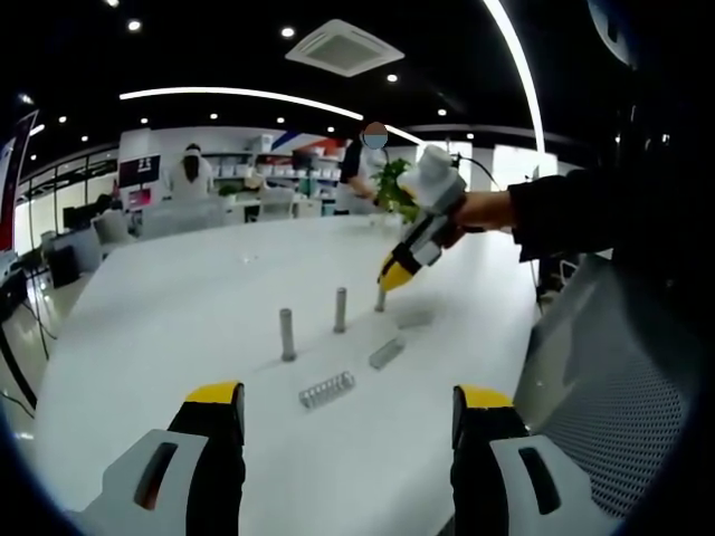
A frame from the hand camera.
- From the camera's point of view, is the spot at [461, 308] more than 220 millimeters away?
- yes
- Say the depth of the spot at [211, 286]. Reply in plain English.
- Roughly 389 millimeters from the viewpoint.
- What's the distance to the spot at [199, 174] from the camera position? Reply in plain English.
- Around 1828 millimeters.
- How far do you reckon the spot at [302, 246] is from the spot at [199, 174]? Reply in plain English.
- They're about 2017 millimeters apart.
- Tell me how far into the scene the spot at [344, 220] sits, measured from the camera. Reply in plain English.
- Close to 1299 millimeters.
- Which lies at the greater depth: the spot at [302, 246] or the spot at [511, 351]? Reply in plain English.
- That's the spot at [302, 246].
